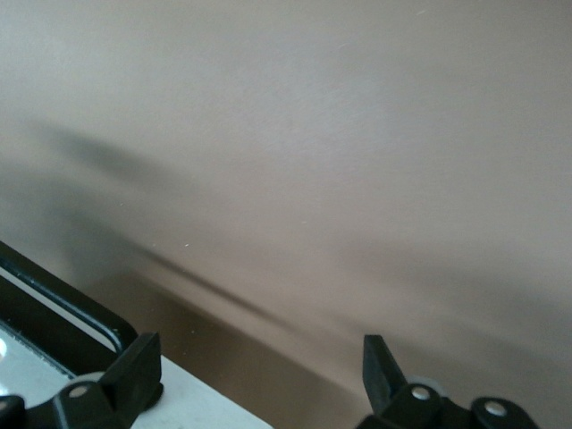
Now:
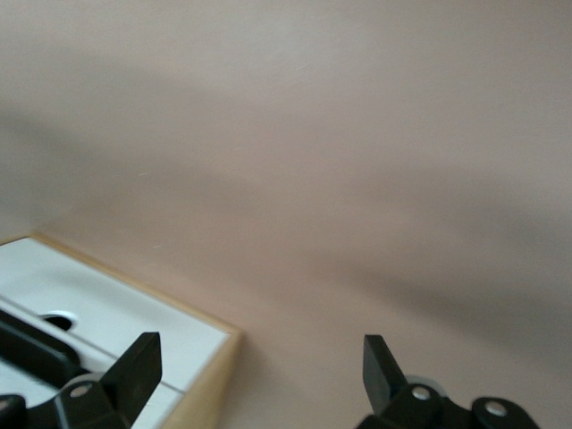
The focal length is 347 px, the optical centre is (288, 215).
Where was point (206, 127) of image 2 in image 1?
[270, 195]
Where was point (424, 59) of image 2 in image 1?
[554, 124]
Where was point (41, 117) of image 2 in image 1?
[85, 178]
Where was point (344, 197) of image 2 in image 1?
[442, 287]
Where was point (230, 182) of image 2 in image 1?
[293, 261]
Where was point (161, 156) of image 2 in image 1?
[212, 226]
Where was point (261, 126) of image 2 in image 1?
[337, 197]
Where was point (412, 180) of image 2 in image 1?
[537, 271]
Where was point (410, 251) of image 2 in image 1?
[536, 366]
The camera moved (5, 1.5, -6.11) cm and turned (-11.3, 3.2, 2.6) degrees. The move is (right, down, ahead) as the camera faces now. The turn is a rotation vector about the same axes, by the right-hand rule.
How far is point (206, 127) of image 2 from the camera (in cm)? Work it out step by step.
Same point in image 1: (270, 195)
Lens distortion: small
With the camera's turn undone = (270, 195) rotated by (11.3, -3.2, -2.6) degrees = (247, 126)
Parallax in x = 247 - 206 = 41 px
Pixels from centre = 247 - 288 = -41 px
Depth = (focal length · move right - pixels from centre · move ahead) / parallax = (347 · 5 - (-41) · (-6.11)) / 41 = (1735 - 250.51) / 41 = 1484.49 / 41 = 36.2 cm
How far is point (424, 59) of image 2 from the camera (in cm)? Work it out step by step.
Same point in image 1: (554, 124)
Lens distortion: small
With the camera's turn undone = (554, 124) rotated by (11.3, -3.2, -2.6) degrees = (537, 39)
Parallax in x = 537 - 424 = 113 px
Pixels from centre = 537 - 288 = 249 px
Depth = (focal length · move right - pixels from centre · move ahead) / parallax = (347 · 5 - 249 · (-6.11)) / 113 = (1735 - (-1521.39)) / 113 = 3256.39 / 113 = 28.8 cm
